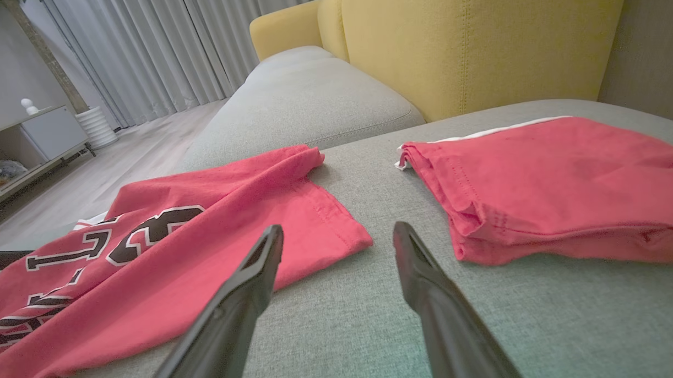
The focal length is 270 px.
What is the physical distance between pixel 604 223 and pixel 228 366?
0.584 feet

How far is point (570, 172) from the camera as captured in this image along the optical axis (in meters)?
0.167

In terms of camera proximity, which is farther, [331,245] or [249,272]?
[331,245]

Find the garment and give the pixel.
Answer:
(174, 266)

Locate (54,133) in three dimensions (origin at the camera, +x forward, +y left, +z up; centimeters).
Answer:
(206.4, 220.6, 43.6)

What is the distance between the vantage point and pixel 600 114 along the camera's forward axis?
324mm

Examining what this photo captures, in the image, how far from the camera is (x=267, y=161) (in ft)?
1.049

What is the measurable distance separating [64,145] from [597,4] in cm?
311.0

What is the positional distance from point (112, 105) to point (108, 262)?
3992 millimetres

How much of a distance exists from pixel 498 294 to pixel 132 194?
29.8cm

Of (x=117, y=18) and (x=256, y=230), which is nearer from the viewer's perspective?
(x=256, y=230)

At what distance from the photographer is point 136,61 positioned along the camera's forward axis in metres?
3.041

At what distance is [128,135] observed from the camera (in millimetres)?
2897

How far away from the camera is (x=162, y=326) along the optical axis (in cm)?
15.9

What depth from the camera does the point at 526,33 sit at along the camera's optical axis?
43.2 cm

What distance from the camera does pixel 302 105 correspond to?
647mm

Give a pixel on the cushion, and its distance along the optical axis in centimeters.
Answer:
[326, 97], 66.6 centimeters

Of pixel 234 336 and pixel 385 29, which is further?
pixel 385 29

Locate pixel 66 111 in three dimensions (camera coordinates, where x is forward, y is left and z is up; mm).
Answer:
(2221, 2250, 652)
